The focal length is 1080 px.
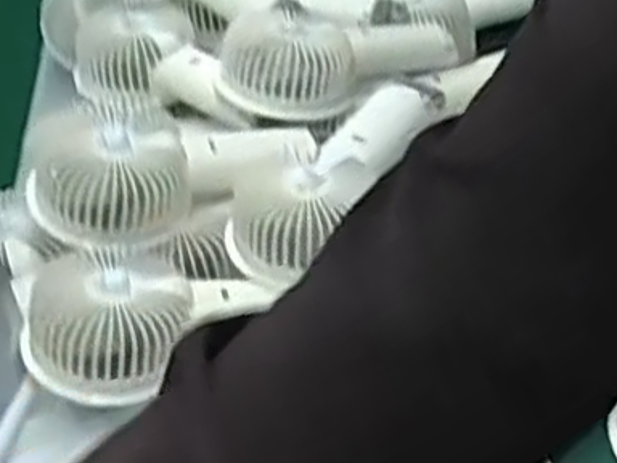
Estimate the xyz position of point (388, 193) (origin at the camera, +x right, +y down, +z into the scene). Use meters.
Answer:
(0.021, -0.010, 0.286)

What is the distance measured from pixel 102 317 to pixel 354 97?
8.92 inches

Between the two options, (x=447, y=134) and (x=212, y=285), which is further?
(x=212, y=285)

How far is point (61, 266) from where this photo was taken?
55.4 centimetres

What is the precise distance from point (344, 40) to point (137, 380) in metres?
0.249

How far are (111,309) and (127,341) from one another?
0.057ft

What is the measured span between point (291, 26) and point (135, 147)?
14.5cm

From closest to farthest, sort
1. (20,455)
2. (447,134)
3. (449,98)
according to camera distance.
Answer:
(447,134)
(20,455)
(449,98)

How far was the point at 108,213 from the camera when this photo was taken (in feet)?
1.867

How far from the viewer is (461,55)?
714mm

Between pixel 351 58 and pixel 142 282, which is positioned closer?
pixel 142 282

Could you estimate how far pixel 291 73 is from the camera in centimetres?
63.6

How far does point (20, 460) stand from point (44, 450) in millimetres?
12

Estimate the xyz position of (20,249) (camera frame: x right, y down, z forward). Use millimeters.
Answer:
(-161, 10, 609)

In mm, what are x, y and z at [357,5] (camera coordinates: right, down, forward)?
(33, -152, 725)

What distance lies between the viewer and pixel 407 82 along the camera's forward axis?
674 millimetres

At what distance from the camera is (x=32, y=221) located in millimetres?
613

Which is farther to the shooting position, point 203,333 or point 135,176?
point 135,176

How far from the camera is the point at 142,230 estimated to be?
57.8cm

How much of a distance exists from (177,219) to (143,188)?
0.026m

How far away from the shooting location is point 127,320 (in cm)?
52.7

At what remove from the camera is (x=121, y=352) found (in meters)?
0.526

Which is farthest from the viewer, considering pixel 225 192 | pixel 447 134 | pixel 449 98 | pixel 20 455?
pixel 449 98
